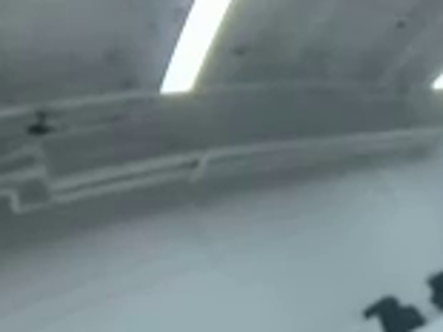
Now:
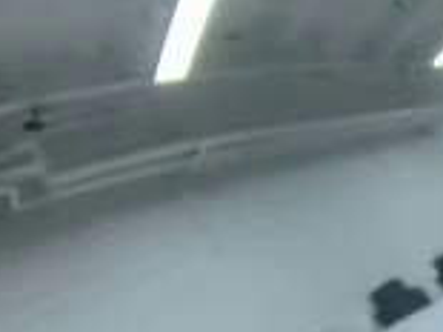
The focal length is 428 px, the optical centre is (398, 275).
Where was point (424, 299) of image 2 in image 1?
[418, 318]
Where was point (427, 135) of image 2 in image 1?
[424, 156]
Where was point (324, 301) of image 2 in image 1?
[317, 317]
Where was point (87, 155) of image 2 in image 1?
[89, 162]
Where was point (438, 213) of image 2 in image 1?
[433, 233]
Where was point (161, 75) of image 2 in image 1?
[167, 86]
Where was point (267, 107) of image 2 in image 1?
[269, 122]
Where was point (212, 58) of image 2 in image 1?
[218, 72]
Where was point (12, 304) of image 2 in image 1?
[7, 306]
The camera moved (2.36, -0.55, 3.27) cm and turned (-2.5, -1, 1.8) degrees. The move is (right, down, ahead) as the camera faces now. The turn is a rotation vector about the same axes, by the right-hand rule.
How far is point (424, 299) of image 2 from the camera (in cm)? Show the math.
Match in image 1: (418, 318)
Lens distortion: small
Corrected for the turn = (418, 318) rotated by (2.5, 1, -1.8) degrees = (426, 298)
Parallax in x = 426 - 424 = 2 px, too small to triangulate
Depth ≈ 351.4 cm
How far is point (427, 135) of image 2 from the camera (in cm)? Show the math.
Match in image 1: (424, 156)
Lens distortion: small
Corrected for the turn = (424, 156) rotated by (2.5, 1, -1.8) degrees = (428, 135)
Parallax in x = 428 - 427 = 1 px, too small to triangulate
Depth ≈ 601.8 cm
